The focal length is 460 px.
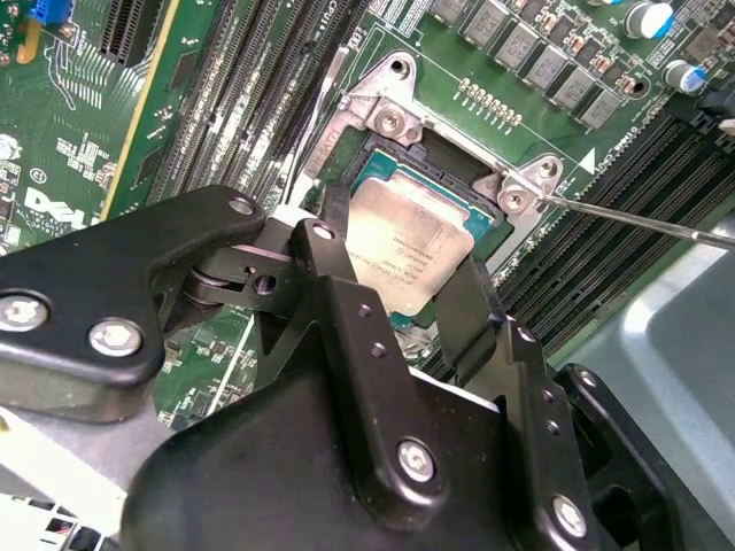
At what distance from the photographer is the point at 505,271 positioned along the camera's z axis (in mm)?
163

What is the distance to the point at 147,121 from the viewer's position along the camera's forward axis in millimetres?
110

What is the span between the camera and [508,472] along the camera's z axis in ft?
0.252

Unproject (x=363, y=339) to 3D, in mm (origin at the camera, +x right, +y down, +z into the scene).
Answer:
(0, 11, 79)

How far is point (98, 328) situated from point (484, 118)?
0.379 feet

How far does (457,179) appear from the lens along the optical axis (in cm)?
14.5

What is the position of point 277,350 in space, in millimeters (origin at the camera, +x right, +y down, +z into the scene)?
(-19, 17, 99)

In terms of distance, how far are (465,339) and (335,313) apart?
0.206 feet

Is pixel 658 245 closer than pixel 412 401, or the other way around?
pixel 412 401

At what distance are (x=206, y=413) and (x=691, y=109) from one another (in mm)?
213

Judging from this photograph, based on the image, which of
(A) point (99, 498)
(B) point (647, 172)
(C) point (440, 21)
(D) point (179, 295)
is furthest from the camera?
(B) point (647, 172)

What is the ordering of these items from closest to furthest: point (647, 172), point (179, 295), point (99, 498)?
point (99, 498) → point (179, 295) → point (647, 172)

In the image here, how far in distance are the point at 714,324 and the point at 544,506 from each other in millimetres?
118

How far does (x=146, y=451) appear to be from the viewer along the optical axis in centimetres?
6.0

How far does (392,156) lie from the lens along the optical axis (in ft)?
0.452

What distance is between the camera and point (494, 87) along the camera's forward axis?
5.12 inches

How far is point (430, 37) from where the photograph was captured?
12.3 cm

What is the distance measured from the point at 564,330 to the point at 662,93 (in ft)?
0.287

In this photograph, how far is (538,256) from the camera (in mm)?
160

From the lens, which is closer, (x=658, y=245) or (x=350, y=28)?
(x=350, y=28)

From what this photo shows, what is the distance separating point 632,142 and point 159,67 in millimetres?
133

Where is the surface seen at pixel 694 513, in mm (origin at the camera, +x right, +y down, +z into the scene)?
(62, 46, 86)

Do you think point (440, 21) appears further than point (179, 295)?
Yes
